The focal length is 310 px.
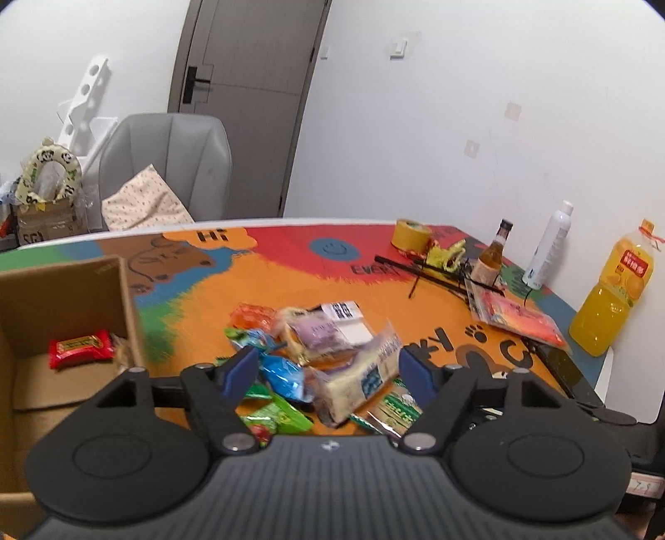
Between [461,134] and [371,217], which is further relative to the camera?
[371,217]

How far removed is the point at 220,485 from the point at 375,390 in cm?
25.7

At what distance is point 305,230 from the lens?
0.612 meters

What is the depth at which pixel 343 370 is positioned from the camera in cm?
27.5

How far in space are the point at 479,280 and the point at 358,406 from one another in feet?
1.348

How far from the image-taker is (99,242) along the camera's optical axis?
0.408 metres

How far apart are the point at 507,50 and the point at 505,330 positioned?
894 millimetres

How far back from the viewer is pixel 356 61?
52.18 inches

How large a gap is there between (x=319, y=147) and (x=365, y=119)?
1.448 ft

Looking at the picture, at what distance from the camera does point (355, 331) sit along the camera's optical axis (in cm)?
34.4

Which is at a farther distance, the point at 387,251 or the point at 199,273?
the point at 387,251

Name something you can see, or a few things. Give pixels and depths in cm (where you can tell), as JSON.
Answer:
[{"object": "red snack bar", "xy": [81, 349], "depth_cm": 21.6}, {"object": "white spray bottle", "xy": [549, 245], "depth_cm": 60.2}, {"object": "orange juice bottle", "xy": [611, 291]}, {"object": "yellow tape roll", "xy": [412, 237], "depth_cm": 61.6}, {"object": "cardboard box", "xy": [62, 316]}, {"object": "red plastic pouch", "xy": [515, 316], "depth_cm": 46.3}]

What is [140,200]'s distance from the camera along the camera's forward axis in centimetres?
83.7

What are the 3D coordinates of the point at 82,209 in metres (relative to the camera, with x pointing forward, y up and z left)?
(1.260, 0.377, 1.352)

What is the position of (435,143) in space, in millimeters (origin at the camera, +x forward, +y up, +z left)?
(1010, 490, -388)

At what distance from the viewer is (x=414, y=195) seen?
44.85 inches

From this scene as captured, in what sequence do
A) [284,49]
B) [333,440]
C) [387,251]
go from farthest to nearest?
[284,49]
[387,251]
[333,440]

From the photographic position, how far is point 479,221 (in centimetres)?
90.3
